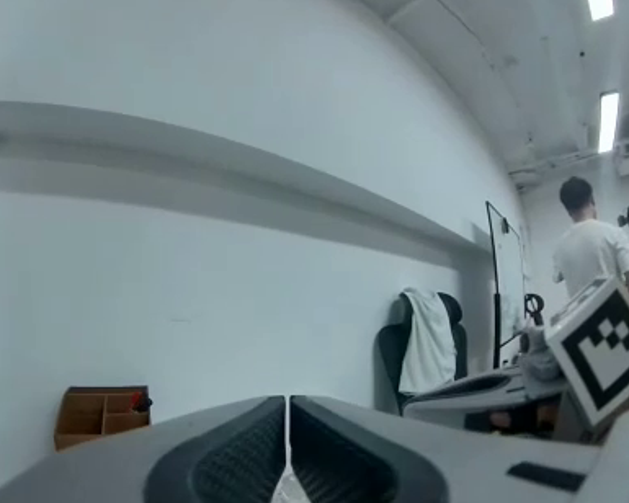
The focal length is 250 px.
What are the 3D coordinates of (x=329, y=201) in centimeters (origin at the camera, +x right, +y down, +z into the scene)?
(6.0, -20.0, 98.5)

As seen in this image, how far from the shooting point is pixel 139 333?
1.632 feet

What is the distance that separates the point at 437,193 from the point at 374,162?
546 mm

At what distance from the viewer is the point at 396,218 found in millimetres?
1166

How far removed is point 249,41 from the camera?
0.67 m

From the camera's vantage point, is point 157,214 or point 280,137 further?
point 280,137

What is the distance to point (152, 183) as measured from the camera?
0.58 metres

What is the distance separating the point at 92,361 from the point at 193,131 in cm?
61.3

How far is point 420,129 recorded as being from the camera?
1.33m

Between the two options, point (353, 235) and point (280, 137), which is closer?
point (280, 137)

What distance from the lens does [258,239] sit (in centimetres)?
76.3

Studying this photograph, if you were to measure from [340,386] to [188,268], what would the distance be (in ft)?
2.31

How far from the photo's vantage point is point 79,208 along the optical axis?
451 millimetres

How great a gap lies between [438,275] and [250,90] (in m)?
1.44

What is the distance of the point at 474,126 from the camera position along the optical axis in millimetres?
2443

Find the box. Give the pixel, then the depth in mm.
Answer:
[103,415], 326 mm

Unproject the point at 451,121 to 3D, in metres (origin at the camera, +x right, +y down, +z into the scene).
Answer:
(1.145, -1.073, 1.834)

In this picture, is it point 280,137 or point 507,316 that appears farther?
point 507,316
